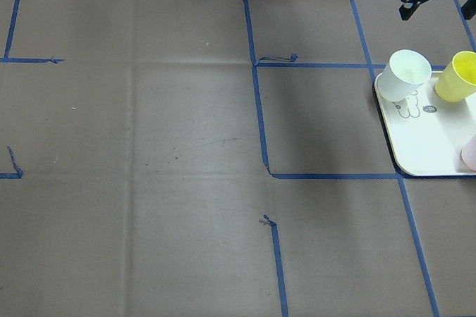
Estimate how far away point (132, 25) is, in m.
1.02
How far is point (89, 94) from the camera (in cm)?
93.7
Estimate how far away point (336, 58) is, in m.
1.00
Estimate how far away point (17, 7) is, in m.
1.03
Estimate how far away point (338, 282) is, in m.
0.78
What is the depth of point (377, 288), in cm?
77.7
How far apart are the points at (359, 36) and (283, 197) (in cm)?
41.0
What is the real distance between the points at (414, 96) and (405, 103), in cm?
2.7
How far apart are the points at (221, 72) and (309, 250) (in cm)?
36.8
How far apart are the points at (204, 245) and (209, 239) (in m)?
0.01
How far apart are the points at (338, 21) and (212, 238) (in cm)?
54.6
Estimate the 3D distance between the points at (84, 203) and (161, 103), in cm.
23.7
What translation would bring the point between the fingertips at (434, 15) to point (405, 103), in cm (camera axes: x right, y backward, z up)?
8.4, -25.9, -12.4
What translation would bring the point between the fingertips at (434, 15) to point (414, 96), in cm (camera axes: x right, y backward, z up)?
10.5, -26.7, -10.9
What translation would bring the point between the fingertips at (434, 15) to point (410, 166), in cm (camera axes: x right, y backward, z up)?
5.9, -19.0, -23.6
